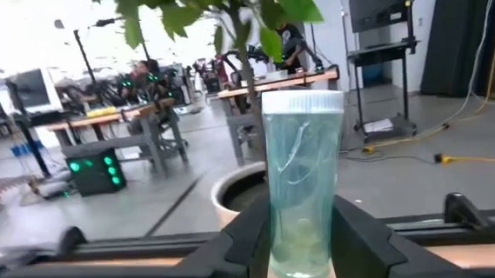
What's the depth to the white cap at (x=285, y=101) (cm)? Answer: 8.2
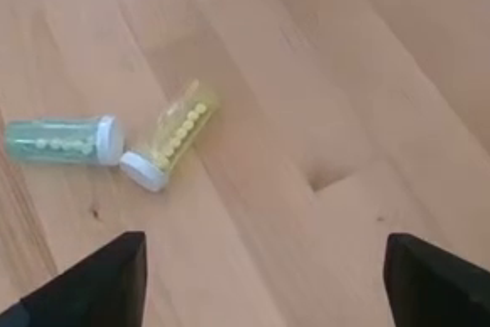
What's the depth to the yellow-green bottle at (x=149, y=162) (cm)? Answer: 28.6
